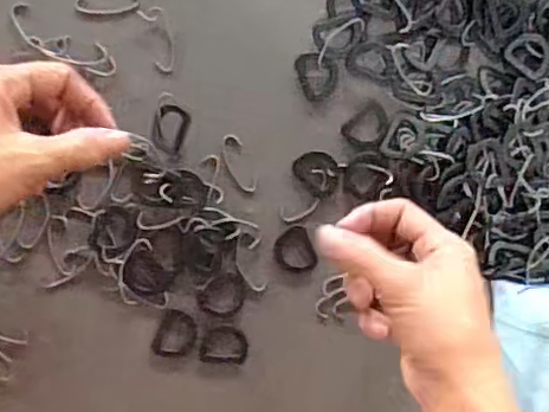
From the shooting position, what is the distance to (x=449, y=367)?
325 millimetres

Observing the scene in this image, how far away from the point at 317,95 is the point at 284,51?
0.033m

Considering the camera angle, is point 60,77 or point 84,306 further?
point 84,306

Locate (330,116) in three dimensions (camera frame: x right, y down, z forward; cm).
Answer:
(3.4, -5.5, 43.4)

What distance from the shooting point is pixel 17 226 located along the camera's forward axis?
1.324ft

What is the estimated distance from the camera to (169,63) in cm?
41.6

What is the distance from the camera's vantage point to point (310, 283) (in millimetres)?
433

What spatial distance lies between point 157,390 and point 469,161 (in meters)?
0.233

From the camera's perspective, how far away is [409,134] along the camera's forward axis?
0.436 metres

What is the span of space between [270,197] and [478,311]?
0.145 metres

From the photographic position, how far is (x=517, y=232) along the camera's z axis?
44.0 cm

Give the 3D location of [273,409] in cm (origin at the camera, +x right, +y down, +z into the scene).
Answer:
(0.0, 12.4, 43.1)

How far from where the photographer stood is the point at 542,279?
441mm

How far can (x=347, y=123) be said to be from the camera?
43.6 cm

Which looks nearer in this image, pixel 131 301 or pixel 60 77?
pixel 60 77

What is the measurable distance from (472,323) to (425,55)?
0.598 feet

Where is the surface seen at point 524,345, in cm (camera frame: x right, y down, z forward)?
(15.3, 8.5, 43.1)

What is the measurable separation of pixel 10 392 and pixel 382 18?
314 mm

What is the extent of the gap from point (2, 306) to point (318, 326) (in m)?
0.186

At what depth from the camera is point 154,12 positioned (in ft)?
1.353
